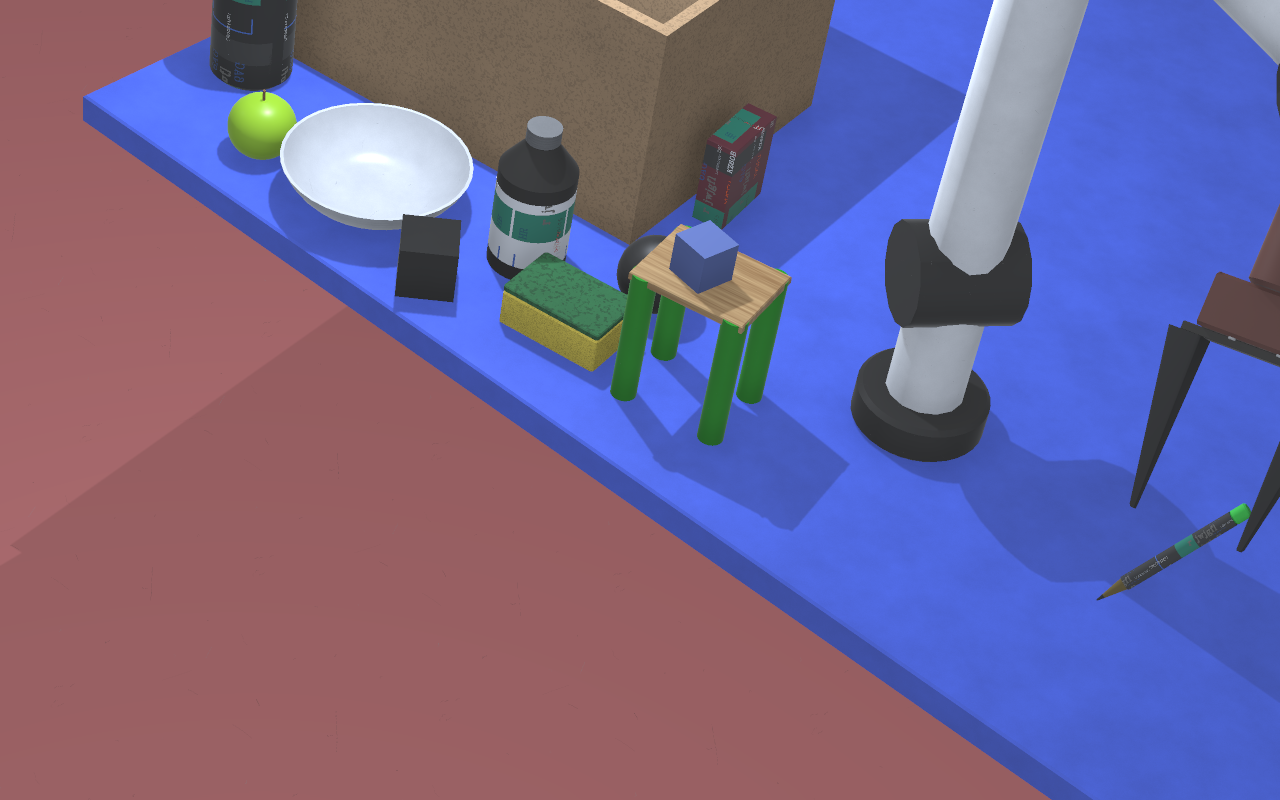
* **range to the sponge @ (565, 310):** 223 cm.
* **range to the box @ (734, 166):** 236 cm.
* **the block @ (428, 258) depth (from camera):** 225 cm.
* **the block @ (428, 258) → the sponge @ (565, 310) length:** 12 cm.
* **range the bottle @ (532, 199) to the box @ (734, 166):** 20 cm.
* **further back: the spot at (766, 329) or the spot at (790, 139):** The spot at (790, 139).
